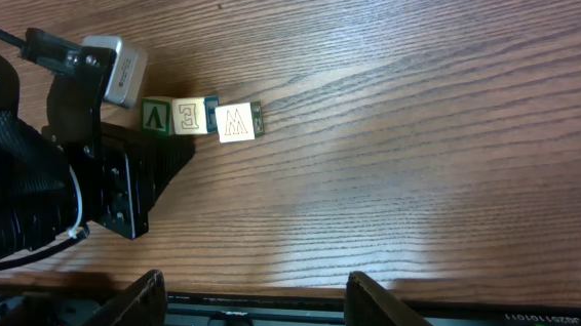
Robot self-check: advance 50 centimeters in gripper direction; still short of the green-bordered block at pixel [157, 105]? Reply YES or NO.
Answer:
NO
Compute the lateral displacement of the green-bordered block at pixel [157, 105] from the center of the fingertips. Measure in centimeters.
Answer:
It comes to 8.4 centimeters left.
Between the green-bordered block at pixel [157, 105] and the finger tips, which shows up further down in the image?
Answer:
The finger tips are further down in the image.
